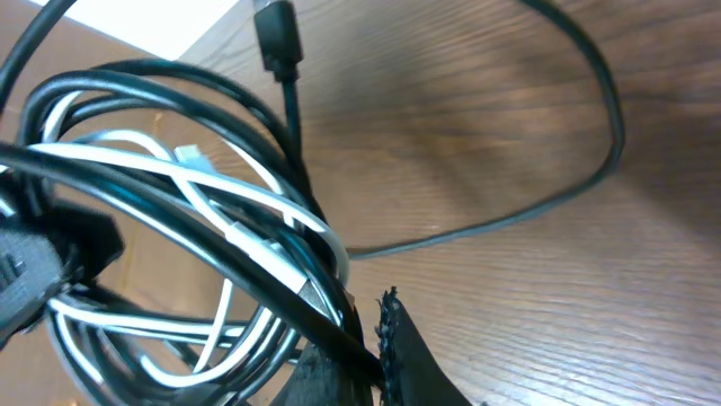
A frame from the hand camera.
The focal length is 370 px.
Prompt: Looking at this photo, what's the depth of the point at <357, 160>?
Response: 327 mm

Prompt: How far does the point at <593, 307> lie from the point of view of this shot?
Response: 180 mm

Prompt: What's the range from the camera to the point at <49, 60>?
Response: 723 mm

